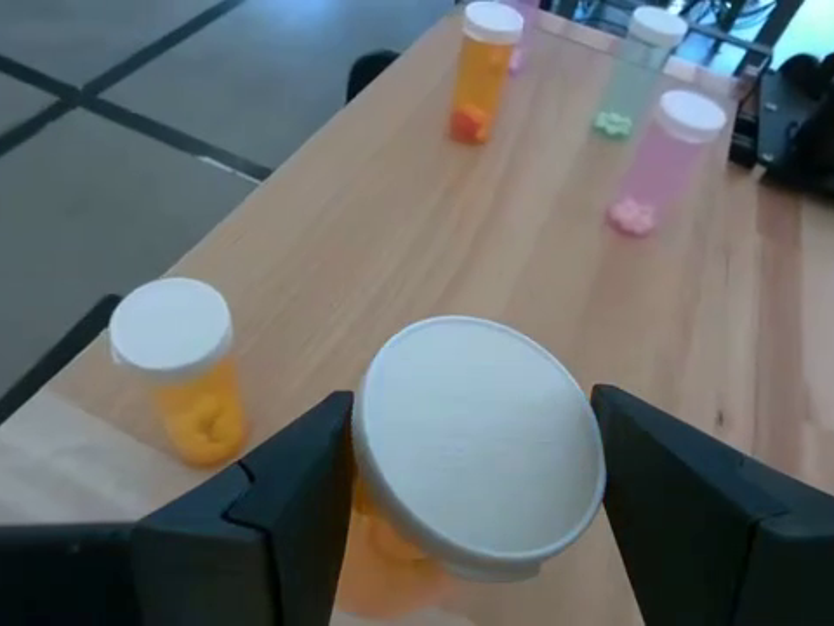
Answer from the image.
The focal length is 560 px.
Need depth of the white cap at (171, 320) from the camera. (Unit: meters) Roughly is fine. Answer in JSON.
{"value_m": 0.13}
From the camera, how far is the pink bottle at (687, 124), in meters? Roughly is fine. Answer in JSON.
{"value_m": 0.22}
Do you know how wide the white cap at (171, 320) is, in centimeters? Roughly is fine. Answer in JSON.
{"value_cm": 3}
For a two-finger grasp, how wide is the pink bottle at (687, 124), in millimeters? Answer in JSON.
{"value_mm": 25}
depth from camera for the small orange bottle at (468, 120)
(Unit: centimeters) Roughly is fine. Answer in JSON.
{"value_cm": 28}
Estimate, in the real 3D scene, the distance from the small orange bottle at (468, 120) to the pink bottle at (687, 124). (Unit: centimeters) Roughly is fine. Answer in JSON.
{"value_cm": 11}
